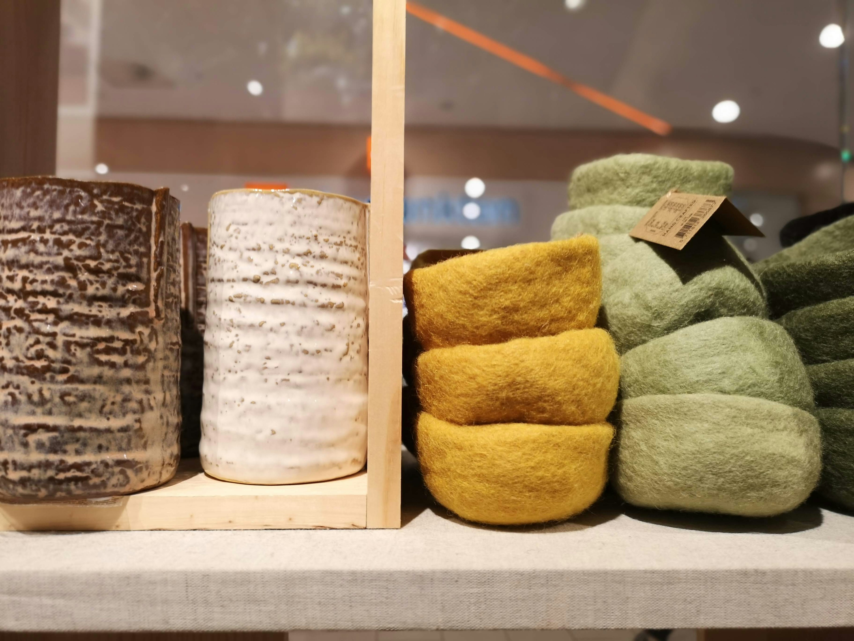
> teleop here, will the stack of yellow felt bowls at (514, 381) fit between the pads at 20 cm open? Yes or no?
yes
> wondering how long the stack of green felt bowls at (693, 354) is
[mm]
284 mm
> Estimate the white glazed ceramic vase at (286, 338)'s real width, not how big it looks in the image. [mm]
118 mm
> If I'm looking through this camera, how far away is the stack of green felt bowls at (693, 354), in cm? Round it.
46 cm
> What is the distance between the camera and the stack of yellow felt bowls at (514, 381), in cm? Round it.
44 cm
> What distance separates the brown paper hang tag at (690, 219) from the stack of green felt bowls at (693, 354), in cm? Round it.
11 cm
